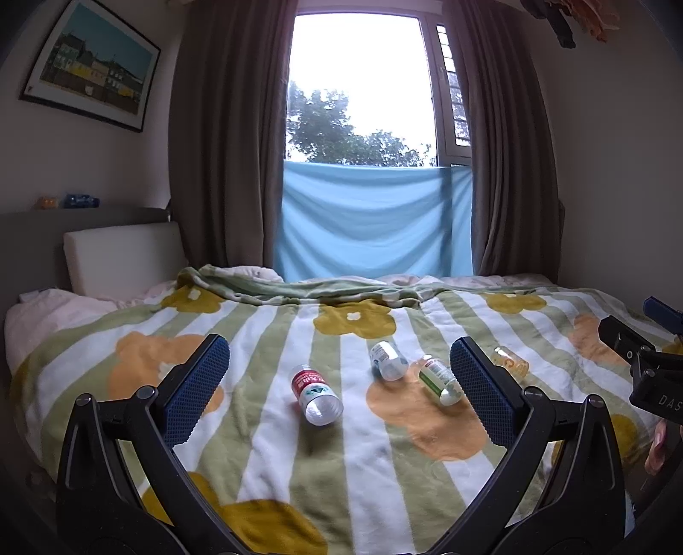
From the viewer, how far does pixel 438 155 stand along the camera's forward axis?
1.325 m

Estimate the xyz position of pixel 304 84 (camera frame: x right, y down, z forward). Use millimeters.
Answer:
(-213, -1010, 1236)

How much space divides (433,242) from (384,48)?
1.250 meters

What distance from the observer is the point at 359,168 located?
51.70 inches

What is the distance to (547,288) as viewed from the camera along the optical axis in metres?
0.907

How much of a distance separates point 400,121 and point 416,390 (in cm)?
136.2

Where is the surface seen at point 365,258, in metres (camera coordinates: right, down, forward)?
(0.120, -0.022, 1.376)

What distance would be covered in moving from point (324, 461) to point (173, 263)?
108.7 cm

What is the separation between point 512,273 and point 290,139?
55.68 inches

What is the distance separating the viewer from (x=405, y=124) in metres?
1.316

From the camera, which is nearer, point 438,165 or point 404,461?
point 404,461

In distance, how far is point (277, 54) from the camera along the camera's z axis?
997 mm

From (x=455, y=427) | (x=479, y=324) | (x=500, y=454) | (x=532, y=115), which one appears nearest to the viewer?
(x=500, y=454)

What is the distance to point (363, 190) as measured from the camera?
132.8 cm

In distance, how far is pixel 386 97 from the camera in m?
1.281

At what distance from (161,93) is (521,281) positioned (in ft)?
6.903

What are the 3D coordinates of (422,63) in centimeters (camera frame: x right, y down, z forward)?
(50.1, -124.4, 124.2)

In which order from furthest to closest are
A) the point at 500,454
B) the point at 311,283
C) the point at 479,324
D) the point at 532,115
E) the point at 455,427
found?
the point at 532,115 → the point at 311,283 → the point at 479,324 → the point at 455,427 → the point at 500,454

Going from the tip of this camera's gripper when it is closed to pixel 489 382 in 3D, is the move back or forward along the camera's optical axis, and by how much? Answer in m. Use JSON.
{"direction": "back", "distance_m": 0.056}

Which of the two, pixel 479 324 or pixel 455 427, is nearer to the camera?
pixel 455 427

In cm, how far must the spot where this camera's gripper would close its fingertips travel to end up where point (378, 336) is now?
58.5

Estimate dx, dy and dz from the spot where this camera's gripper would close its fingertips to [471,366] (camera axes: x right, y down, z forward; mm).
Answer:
(51, 6, -42)

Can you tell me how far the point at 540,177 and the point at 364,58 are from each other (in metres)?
1.233

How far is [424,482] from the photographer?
0.240 meters

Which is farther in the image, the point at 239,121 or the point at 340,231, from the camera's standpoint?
the point at 340,231

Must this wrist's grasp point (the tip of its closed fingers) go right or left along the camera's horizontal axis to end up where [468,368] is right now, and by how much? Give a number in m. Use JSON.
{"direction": "right", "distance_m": 0.051}

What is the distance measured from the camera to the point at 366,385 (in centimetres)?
48.4
